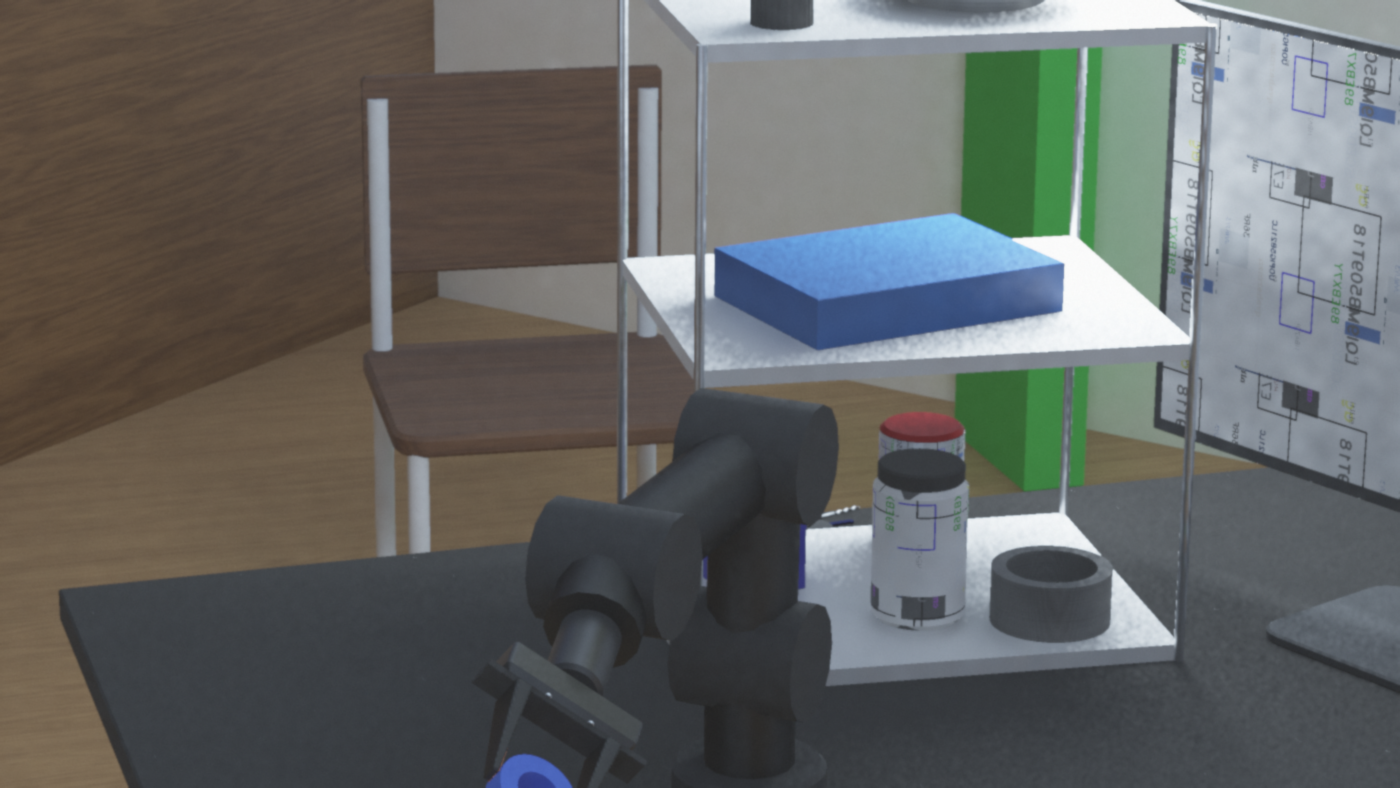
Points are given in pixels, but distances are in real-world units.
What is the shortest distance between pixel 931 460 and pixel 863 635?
154mm

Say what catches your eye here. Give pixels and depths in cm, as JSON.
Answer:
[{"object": "box", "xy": [888, 281], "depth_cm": 296.4}]

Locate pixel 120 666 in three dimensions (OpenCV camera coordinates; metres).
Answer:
(-0.470, 0.221, 3.009)

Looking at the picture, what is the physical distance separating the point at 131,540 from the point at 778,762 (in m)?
3.22

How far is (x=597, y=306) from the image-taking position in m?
6.87

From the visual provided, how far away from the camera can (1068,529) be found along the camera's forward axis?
10.801 feet

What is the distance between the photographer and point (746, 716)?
2.71 metres

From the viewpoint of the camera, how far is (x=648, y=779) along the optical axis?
2.81m

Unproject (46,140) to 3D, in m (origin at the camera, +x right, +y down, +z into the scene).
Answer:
(-1.071, -0.415, 6.082)

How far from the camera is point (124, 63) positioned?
6209 mm

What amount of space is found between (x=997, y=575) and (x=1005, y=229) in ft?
9.87

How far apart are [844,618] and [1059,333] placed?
0.31 metres

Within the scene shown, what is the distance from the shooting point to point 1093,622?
3043 millimetres

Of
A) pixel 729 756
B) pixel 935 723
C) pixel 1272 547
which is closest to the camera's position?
pixel 729 756

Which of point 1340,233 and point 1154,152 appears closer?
point 1340,233

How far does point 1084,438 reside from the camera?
238.00 inches

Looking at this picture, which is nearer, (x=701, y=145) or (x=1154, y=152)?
(x=701, y=145)

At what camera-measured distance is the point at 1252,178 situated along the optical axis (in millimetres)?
3099
